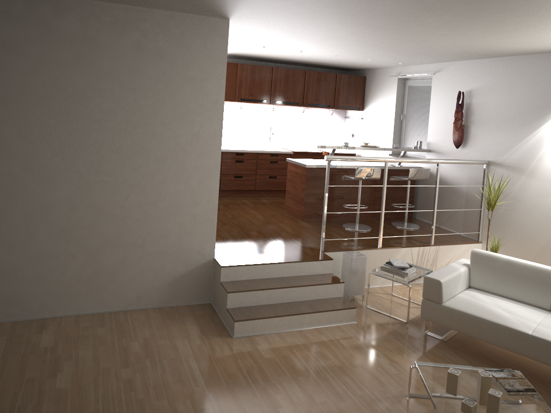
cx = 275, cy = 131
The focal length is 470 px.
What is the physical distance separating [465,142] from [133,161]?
4355mm

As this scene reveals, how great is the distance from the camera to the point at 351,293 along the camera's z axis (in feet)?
16.2

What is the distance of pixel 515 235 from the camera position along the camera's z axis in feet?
18.2

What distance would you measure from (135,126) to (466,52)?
13.0 ft

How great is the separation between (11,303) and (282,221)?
3357 mm

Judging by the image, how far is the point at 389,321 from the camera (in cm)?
453

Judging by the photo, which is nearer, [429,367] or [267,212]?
[429,367]

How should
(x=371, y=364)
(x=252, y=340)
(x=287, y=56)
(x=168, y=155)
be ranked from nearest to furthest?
(x=371, y=364)
(x=252, y=340)
(x=168, y=155)
(x=287, y=56)

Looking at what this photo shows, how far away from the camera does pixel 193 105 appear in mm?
4496

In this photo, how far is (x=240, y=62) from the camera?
8403 mm

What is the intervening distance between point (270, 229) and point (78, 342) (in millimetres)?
2680

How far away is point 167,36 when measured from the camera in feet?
14.3

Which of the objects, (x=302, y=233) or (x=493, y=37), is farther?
(x=302, y=233)

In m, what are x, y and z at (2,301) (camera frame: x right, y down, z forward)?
(-2.32, 1.45, 4.00)

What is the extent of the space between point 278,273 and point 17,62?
3.05 metres

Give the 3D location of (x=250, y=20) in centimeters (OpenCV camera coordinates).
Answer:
(-24, -106, 452)

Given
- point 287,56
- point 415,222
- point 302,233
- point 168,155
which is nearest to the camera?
point 168,155

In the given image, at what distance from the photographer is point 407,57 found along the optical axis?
6.48 m

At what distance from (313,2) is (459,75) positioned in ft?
12.0

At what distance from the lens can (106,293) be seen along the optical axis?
14.2ft

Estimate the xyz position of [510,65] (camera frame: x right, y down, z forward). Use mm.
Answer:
(2855, -800, 5727)

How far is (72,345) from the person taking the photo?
146 inches

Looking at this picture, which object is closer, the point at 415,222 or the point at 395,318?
the point at 395,318
